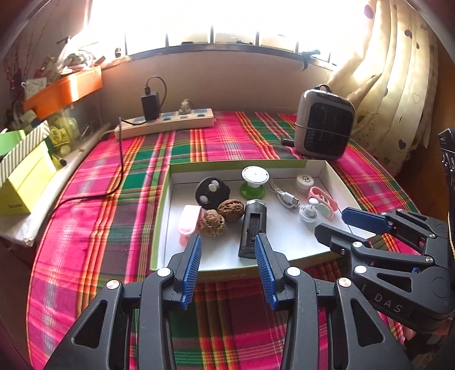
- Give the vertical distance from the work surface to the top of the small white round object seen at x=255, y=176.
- 0.035 m
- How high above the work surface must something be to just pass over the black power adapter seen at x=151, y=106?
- 0.093 m
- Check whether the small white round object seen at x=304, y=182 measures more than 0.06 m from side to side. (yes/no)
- no
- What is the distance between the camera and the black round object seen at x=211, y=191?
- 0.208 m
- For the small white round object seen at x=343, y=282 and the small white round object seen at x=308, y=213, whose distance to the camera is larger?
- the small white round object seen at x=308, y=213
